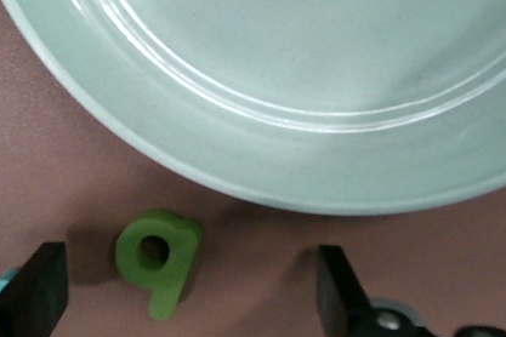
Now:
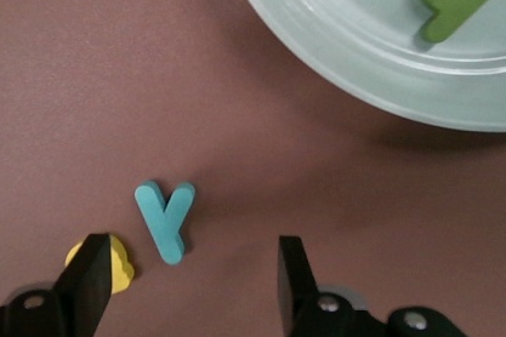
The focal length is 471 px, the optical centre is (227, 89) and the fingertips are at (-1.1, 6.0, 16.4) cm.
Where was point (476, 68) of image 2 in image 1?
[352, 123]
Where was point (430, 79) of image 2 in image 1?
[295, 140]
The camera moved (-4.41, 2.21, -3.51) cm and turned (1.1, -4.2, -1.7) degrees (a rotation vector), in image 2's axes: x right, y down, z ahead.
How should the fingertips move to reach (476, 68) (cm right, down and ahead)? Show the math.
In image 1: (352, 123)
Lens distortion: small
With the camera's turn undone = (352, 123) rotated by (-1.1, 4.2, 1.7) degrees = (389, 137)
Disparity in x = 389 - 476 = -87 px
Pixels from centre = 389 - 227 = 162 px
Depth = (focal length * move right - pixels from centre * move ahead) / disparity = (471 * (-4.41) - 162 * (-3.51)) / (-87) = (-2077.11 - (-568.62)) / (-87) = -1508.49 / (-87) = 17.3 cm
Right of the camera = (x - centre x) * depth / focal length = (476 - 227) * 17.3 / 471 = 9.1 cm
Down from the camera = (y - centre y) * depth / focal length = (68 - 89) * 17.3 / 471 = -0.8 cm
Offset = (right, down, depth) - fingertips = (9.1, -0.8, 17.3) - (-1.1, 6.0, 16.4) = (10.2, -6.8, 0.9) cm
Between the fingers? no
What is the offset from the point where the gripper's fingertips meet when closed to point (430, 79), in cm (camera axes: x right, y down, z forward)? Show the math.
In image 1: (295, 140)
Lens distortion: small
With the camera's turn undone = (295, 140) rotated by (-1.1, 4.2, 1.7) degrees = (329, 152)
Disparity in x = 329 - 430 = -101 px
Pixels from centre = 329 - 227 = 102 px
Depth = (focal length * move right - pixels from centre * move ahead) / disparity = (471 * (-4.41) - 102 * (-3.51)) / (-101) = (-2077.11 - (-358.02)) / (-101) = -1719.09 / (-101) = 17.0 cm
Right of the camera = (x - centre x) * depth / focal length = (430 - 227) * 17.0 / 471 = 7.3 cm
Down from the camera = (y - centre y) * depth / focal length = (79 - 89) * 17.0 / 471 = -0.4 cm
Offset = (right, down, depth) - fingertips = (7.3, -0.4, 17.0) - (-1.1, 6.0, 16.4) = (8.4, -6.4, 0.6) cm
Between the fingers? no
